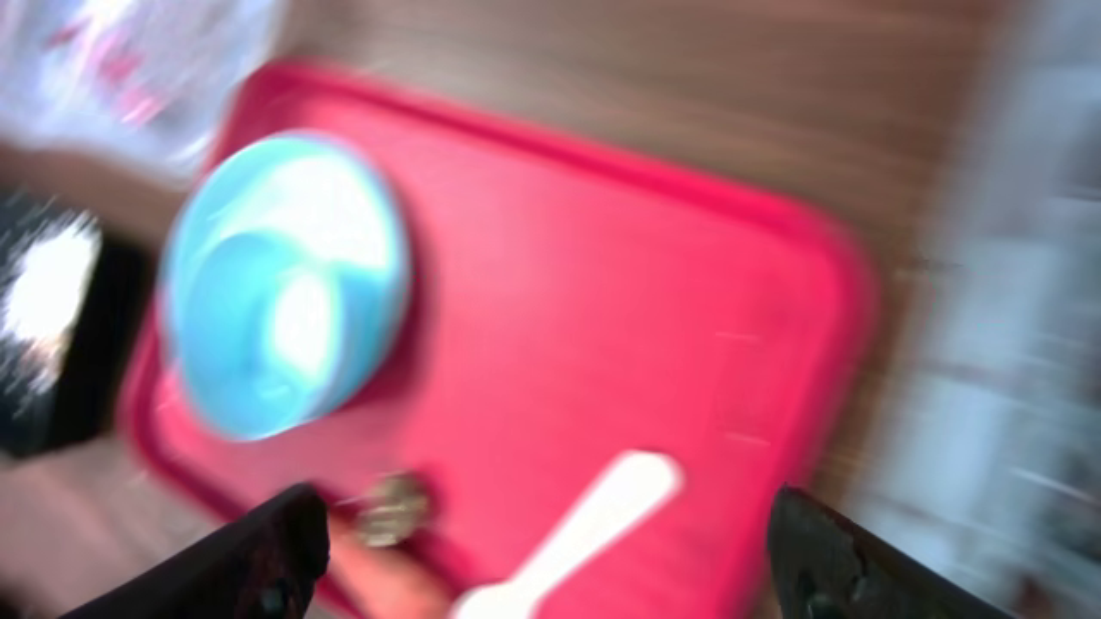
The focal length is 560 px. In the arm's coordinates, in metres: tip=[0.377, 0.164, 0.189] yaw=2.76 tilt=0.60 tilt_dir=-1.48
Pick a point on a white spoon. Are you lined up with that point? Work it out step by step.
White spoon: at (637, 484)
Going straight down, the gripper lands at: (662, 413)
Gap right in the picture ≈ -0.013 m
Gap up in the picture ≈ -0.035 m
Picture right, in the arm's axes = (cos(yaw), sin(yaw)) = (cos(2.76), sin(2.76)) = (-0.928, 0.372)
Picture up, in the arm's axes = (-sin(yaw), cos(yaw)) = (-0.372, -0.928)
Move = gap right × picture right + gap up × picture up = -0.013 × (-0.928, 0.372) + (-0.035) × (-0.372, -0.928) = (0.025, 0.028) m
Goal = tip + move = (0.377, 0.164) + (0.025, 0.028) = (0.402, 0.192) m
Length of the move = √(0.025² + 0.028²) = 0.038 m
Lined up (within 0.02 m)? 0.038 ≥ 0.02, so no
